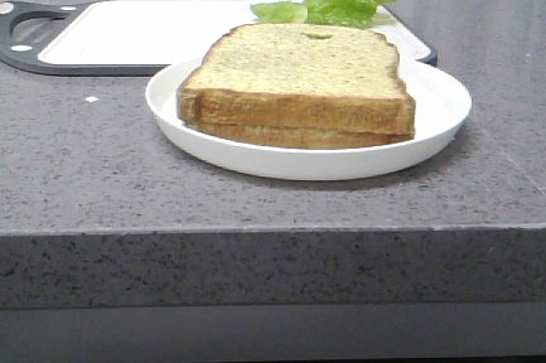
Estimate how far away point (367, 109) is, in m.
0.291
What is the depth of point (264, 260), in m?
0.268
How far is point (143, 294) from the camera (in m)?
0.272
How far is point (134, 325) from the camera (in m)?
0.303
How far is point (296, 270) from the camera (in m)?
0.270
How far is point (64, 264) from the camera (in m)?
0.265
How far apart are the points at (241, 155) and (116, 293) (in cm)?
8.3
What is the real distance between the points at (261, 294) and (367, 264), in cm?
4.8
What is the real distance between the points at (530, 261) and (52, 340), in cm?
22.7
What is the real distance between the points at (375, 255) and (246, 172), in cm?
7.1
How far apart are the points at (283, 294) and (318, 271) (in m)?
0.019
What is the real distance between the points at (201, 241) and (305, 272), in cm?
4.8
